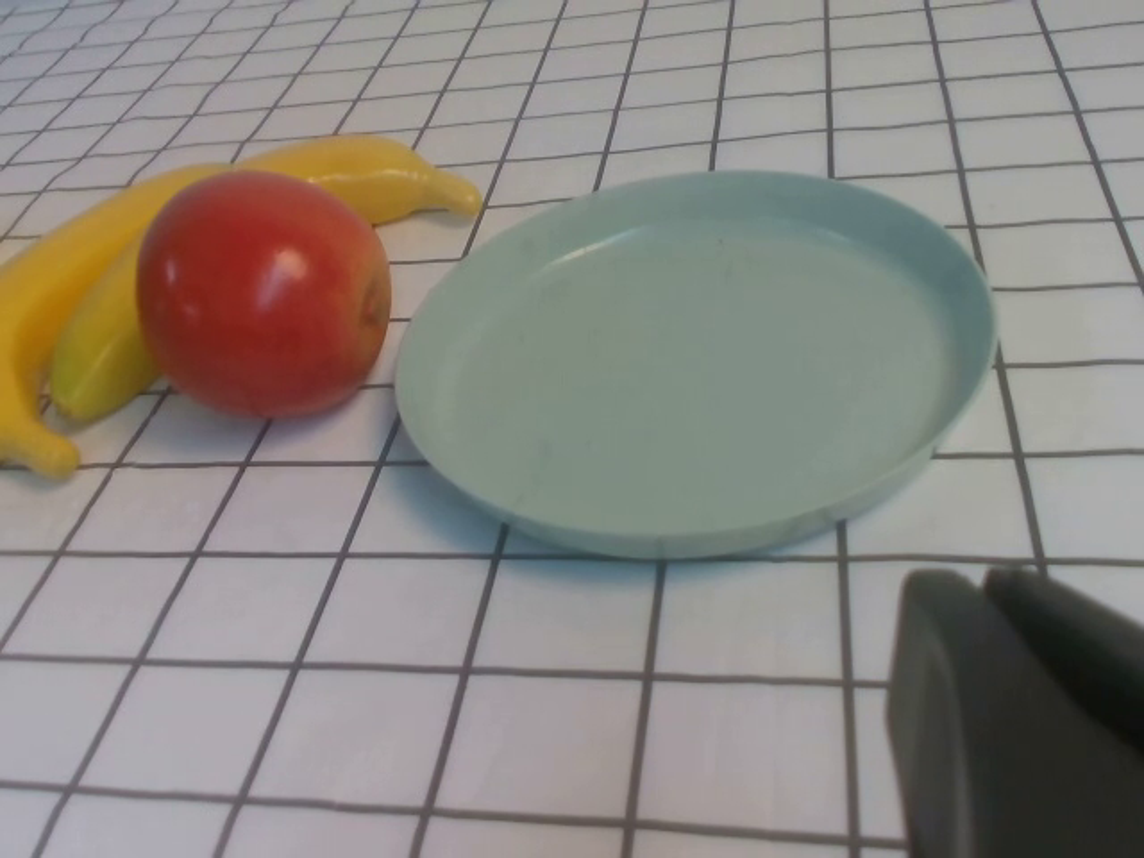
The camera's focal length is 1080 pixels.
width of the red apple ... 7.9 centimeters
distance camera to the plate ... 36.4 centimeters
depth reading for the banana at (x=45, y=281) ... 40.6 centimeters
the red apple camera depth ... 32.8 centimeters
